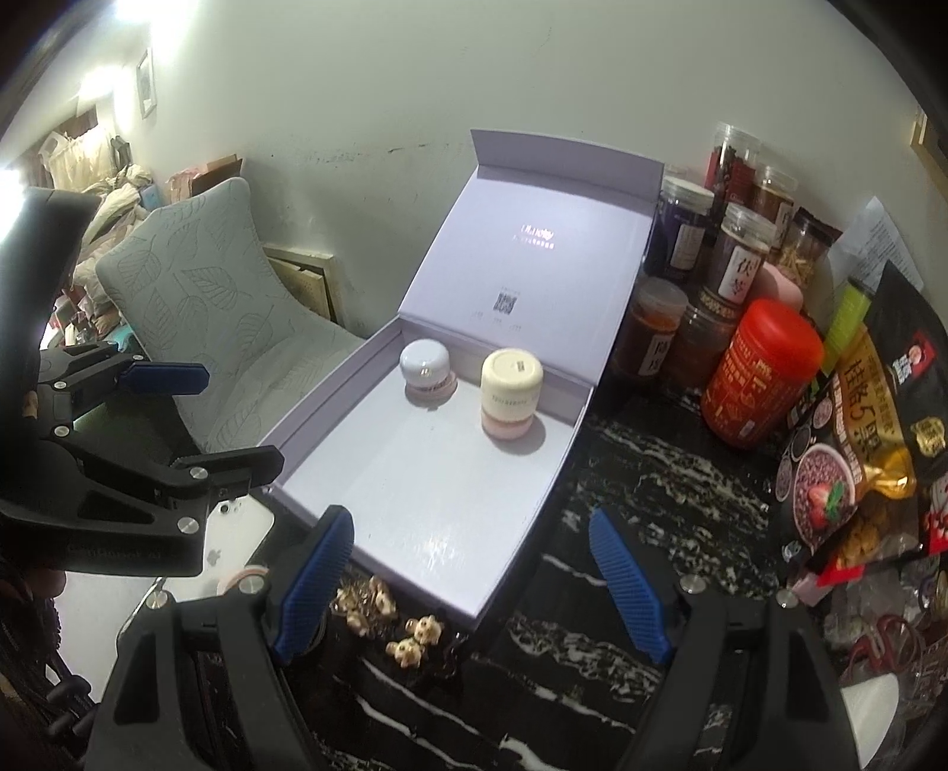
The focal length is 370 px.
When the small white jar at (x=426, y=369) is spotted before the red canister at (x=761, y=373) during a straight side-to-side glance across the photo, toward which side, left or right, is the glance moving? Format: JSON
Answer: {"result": "right"}
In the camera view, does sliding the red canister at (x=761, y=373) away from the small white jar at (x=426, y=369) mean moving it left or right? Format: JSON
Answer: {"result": "right"}
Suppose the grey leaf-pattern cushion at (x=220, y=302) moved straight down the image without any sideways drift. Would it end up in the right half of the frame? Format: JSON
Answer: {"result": "no"}
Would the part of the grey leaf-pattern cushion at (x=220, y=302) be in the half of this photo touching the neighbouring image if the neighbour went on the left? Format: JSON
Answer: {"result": "yes"}
